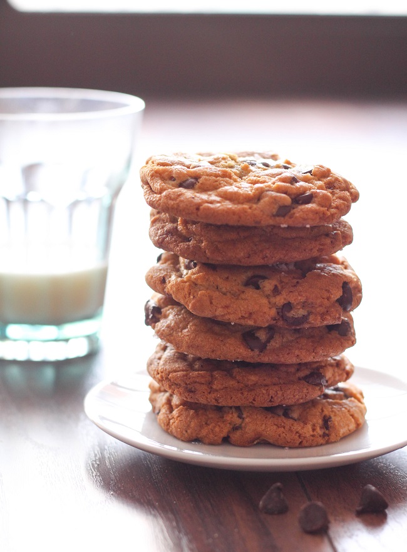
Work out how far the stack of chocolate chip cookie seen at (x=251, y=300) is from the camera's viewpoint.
around 41.7 centimeters

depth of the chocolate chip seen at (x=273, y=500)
around 40.0 centimeters

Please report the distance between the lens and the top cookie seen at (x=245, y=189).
around 41.1 centimeters

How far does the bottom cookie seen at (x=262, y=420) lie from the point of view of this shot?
around 42.8 centimeters

